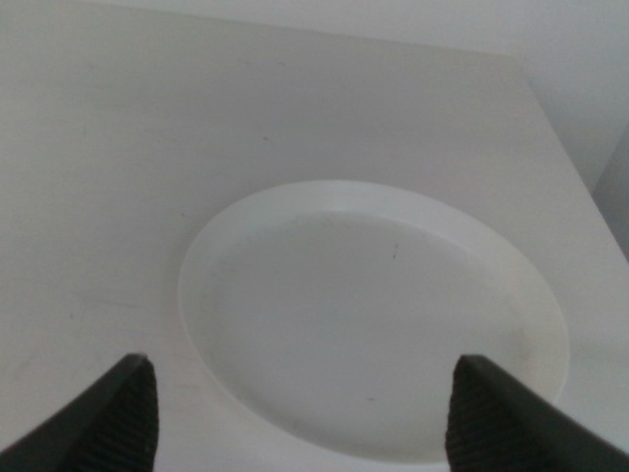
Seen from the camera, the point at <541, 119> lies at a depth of 52 cm.
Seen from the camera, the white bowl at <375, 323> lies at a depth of 30 cm.
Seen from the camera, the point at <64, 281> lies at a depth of 30 cm.
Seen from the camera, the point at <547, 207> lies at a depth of 41 cm.
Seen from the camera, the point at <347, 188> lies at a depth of 37 cm.
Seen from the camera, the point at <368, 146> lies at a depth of 44 cm.
